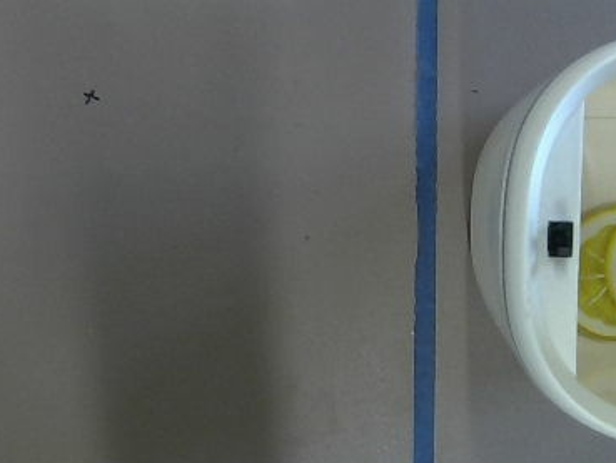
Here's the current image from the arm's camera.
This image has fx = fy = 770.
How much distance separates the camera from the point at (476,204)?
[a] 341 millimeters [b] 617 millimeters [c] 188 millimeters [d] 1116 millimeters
a
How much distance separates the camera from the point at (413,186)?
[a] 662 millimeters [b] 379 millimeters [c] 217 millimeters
b
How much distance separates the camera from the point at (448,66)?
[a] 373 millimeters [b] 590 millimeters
a
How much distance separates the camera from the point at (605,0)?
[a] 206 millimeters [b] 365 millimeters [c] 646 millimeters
b
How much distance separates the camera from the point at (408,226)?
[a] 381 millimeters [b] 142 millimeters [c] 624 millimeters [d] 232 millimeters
a
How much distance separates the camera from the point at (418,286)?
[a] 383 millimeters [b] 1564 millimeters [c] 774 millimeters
a
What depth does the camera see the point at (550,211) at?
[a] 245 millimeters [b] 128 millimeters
a
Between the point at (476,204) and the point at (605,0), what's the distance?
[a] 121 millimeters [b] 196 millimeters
a
